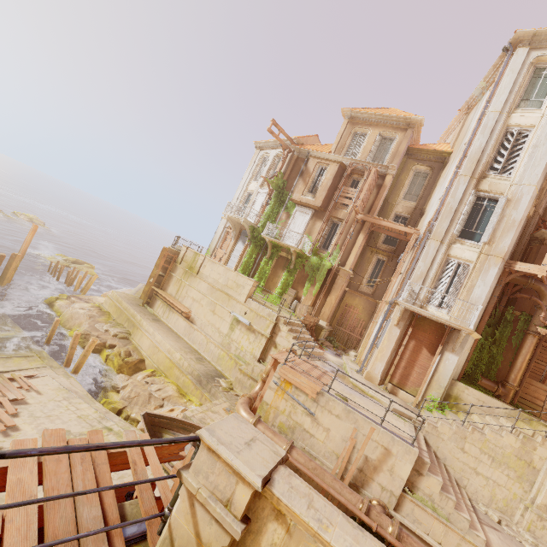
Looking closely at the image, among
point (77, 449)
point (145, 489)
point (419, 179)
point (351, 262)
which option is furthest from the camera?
point (419, 179)

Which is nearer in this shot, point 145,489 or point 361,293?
point 145,489

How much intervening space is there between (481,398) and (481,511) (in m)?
4.45

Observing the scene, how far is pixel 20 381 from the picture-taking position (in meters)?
12.0

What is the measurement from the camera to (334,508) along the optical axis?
2.02 m

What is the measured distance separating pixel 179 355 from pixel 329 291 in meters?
11.3

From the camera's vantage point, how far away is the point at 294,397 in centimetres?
1050

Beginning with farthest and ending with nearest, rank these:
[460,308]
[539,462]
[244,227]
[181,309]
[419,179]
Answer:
[244,227], [419,179], [181,309], [460,308], [539,462]

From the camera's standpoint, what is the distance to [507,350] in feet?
46.7

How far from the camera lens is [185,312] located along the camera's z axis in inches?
728

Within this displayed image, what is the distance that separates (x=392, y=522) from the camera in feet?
26.7

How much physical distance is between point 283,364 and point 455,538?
7.08 meters

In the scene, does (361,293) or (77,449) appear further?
(361,293)

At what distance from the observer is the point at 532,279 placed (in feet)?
45.2

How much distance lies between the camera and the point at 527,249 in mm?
15469

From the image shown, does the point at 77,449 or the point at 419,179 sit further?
the point at 419,179

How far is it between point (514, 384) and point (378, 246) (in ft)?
38.3

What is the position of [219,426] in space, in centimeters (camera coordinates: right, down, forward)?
(-45, 128, 228)

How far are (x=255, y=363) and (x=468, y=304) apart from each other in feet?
36.8

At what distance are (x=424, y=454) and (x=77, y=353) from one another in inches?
761

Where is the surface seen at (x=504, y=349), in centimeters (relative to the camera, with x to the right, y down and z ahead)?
(1198, 392, 1417)

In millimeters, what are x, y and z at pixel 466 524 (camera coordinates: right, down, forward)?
(5660, 7366, 8031)

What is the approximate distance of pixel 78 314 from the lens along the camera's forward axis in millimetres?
19609
